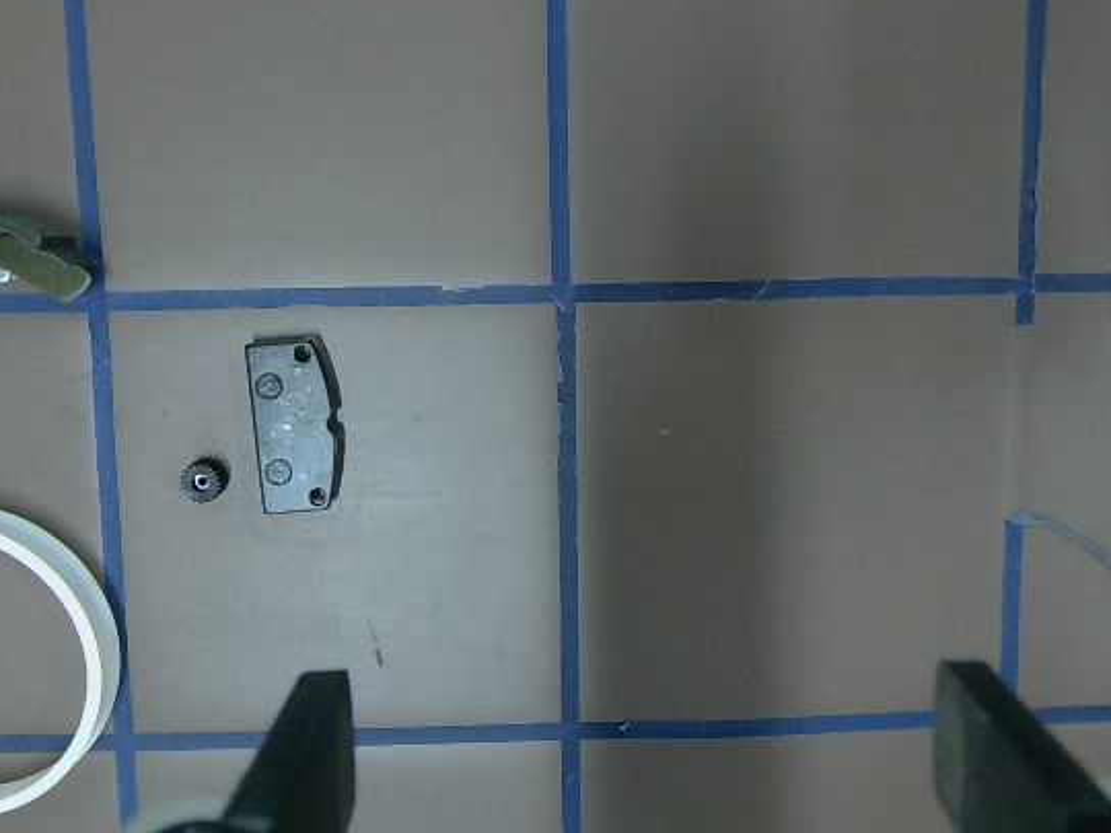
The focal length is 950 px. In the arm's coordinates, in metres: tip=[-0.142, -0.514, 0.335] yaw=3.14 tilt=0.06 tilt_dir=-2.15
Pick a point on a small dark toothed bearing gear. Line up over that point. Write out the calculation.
Small dark toothed bearing gear: pixel (202, 478)
Going straight down, the gripper lands at: (571, 412)
Gap right in the image ~ -0.192 m
Gap up in the image ~ -0.028 m
Image right, in the arm's axes = (cos(yaw), sin(yaw)) = (cos(3.14), sin(3.14)) = (-1.000, 0.002)
Image up, in the arm's axes = (-sin(yaw), cos(yaw)) = (-0.002, -1.000)
Move = gap right * image right + gap up * image up = -0.192 * (-1.000, 0.002) + (-0.028) * (-0.002, -1.000) = (0.192, 0.028) m
New position = tip + move = (-0.142, -0.514) + (0.192, 0.028) = (0.050, -0.486) m
Length of the move = sqrt(0.192**2 + 0.028**2) = 0.194 m
Already lined up (within 0.02 m)? 0.194 >= 0.02, so no
